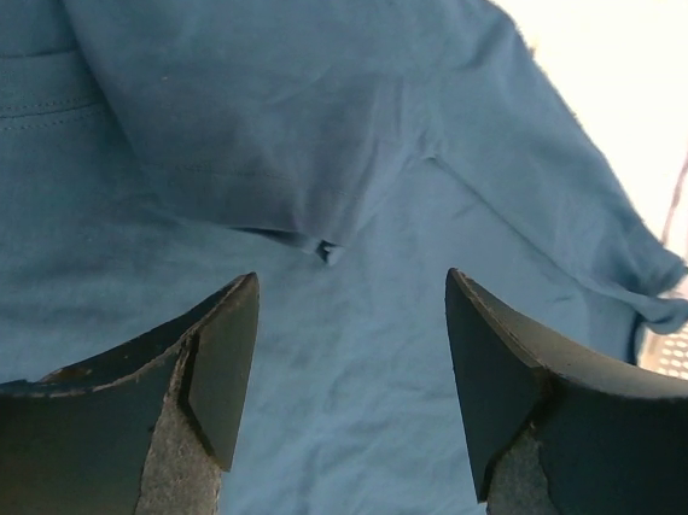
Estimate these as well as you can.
How far is the blue cloth near <350, 110> from me, looking through this camera?
(A) 9.0 in (B) 4.9 in
A
